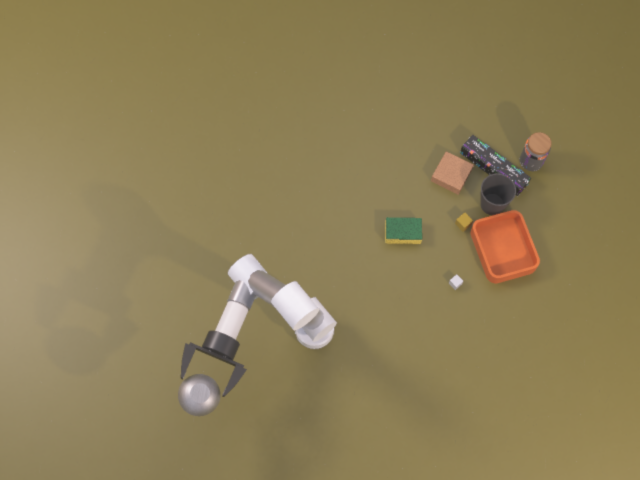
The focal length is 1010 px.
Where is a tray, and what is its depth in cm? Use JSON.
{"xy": [504, 246], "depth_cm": 251.0}
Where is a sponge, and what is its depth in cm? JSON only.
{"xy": [403, 230], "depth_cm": 249.1}
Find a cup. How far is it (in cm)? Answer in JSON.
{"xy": [496, 193], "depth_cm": 255.5}
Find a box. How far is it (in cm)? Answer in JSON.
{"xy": [452, 173], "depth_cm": 255.1}
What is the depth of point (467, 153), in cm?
257.6
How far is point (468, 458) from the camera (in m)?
2.324
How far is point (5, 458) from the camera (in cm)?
231.4
